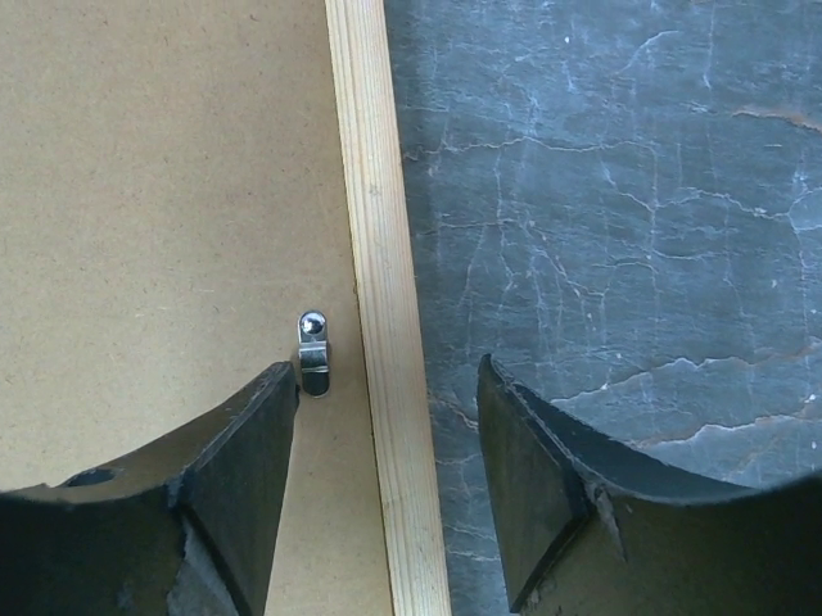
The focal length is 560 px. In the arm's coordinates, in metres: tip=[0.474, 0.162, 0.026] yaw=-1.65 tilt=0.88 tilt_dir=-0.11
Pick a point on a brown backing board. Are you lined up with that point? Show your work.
Brown backing board: pixel (100, 244)
Where the gripper would land if lowered straight down: (385, 370)
Error right in the image ≈ -0.082 m
Error up in the image ≈ 0.036 m
Image right, in the arm's axes = (cos(yaw), sin(yaw)) = (cos(-1.65), sin(-1.65)) = (-0.079, -0.997)
Image up, in the arm's axes = (-sin(yaw), cos(yaw)) = (0.997, -0.079)
Move = error right · image right + error up · image up = -0.082 · (-0.079, -0.997) + 0.036 · (0.997, -0.079) = (0.042, 0.079) m
New position = tip + move = (0.474, 0.162) + (0.042, 0.079) = (0.516, 0.241) m
Distance to move = √(0.042² + 0.079²) = 0.089 m
Lined up (within 0.02 m)? 0.089 ≥ 0.02, so no
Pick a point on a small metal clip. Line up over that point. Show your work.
Small metal clip: pixel (312, 321)
Where the gripper would land if lowered straight down: (385, 370)
Error right in the image ≈ -0.021 m
Error up in the image ≈ 0.013 m
Image right, in the arm's axes = (cos(yaw), sin(yaw)) = (cos(-1.65), sin(-1.65)) = (-0.079, -0.997)
Image up, in the arm's axes = (-sin(yaw), cos(yaw)) = (0.997, -0.079)
Move = error right · image right + error up · image up = -0.021 · (-0.079, -0.997) + 0.013 · (0.997, -0.079) = (0.015, 0.020) m
New position = tip + move = (0.474, 0.162) + (0.015, 0.020) = (0.489, 0.182) m
Distance to move = √(0.015² + 0.020²) = 0.025 m
Already lined up (within 0.02 m)? 0.025 ≥ 0.02, so no
